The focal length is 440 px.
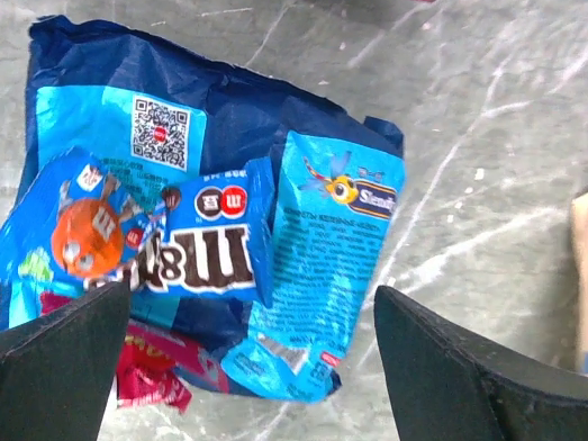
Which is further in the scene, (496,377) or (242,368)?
(242,368)

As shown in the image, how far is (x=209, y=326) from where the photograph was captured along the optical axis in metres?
0.211

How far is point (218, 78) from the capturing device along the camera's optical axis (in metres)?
0.191

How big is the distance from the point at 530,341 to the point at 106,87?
0.303m

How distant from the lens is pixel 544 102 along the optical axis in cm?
26.4

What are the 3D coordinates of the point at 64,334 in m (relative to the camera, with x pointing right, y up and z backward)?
(-0.055, -0.027, -0.101)

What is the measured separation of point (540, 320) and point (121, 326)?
0.276 metres

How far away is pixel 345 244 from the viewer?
205 mm

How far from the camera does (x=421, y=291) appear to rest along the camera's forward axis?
0.921ft

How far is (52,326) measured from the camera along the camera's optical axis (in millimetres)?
97

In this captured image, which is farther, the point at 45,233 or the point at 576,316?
the point at 576,316

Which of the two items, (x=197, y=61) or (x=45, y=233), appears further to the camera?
(x=197, y=61)

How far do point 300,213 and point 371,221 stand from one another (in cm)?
3.6

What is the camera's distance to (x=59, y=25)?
0.170 m

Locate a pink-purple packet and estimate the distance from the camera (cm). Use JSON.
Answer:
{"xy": [151, 372], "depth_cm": 18.6}

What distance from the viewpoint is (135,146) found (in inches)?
7.67

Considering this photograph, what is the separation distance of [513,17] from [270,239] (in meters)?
0.183

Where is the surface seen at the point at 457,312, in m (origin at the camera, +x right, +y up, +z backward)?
(0.106, -0.060, -0.289)
